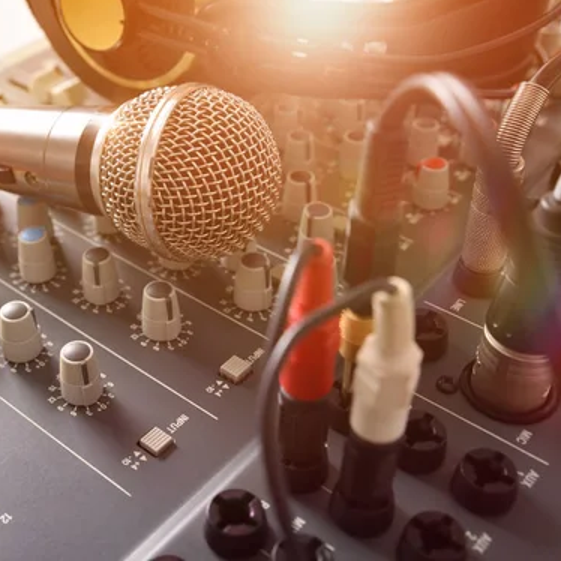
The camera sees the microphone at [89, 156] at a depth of 37.8 centimetres.
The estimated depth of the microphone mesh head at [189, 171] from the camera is 35.3 centimetres.
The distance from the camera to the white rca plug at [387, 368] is 28.0 centimetres.
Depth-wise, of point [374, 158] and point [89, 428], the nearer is point [374, 158].
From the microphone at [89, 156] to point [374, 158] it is 10.6 centimetres.
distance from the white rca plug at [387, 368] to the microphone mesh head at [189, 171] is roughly 9.4 centimetres
